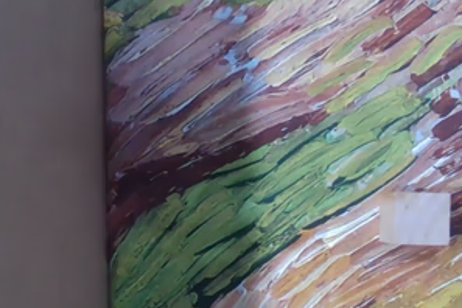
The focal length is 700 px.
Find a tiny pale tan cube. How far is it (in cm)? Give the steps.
Pixel: (414, 212)
Endpoints: (415, 193), (415, 245)
Apparent size = 245 − 193 = 52 px
Actual size ≈ 2.9 cm
Distance from the camera = focal length × actual size / apparent size = 700 × 2.9 / 52 = 39.0 cm
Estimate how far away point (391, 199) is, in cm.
42.6
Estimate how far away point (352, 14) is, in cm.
42.7
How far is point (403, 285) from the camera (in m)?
0.426
